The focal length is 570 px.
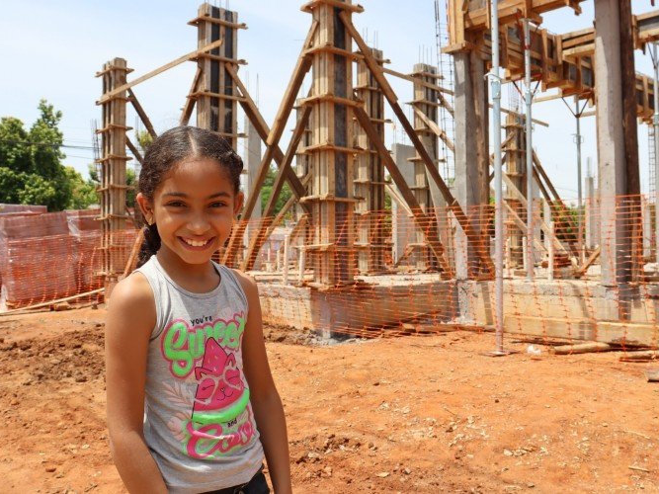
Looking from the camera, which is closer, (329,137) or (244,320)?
(244,320)

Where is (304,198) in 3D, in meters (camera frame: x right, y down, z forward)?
(-0.43, -0.86, 10.05)

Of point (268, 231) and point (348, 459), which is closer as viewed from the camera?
point (348, 459)

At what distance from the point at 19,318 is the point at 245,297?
49.3 feet

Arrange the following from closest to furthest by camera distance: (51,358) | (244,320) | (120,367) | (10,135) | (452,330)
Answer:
(120,367)
(244,320)
(51,358)
(452,330)
(10,135)

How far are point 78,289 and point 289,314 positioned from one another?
1038 cm

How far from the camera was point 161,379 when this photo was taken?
64.2 inches

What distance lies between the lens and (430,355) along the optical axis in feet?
26.4

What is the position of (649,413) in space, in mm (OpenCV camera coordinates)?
(2849, 1482, 5015)

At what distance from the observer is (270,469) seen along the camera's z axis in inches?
72.6

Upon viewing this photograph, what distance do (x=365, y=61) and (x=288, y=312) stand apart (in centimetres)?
511

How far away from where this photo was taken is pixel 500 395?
569 cm

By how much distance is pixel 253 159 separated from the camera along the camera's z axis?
800 inches

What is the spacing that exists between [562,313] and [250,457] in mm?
8789

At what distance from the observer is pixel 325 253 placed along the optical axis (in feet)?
31.8

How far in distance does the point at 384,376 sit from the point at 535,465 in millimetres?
2712

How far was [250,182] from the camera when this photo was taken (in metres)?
20.5

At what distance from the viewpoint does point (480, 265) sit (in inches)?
431

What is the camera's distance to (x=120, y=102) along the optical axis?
54.5ft

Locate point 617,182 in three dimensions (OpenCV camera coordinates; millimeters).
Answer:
(4564, -1027, 8958)

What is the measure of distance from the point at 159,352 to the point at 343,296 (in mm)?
8253

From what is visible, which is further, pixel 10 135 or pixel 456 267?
pixel 10 135

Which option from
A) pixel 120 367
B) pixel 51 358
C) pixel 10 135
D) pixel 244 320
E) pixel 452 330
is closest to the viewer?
pixel 120 367
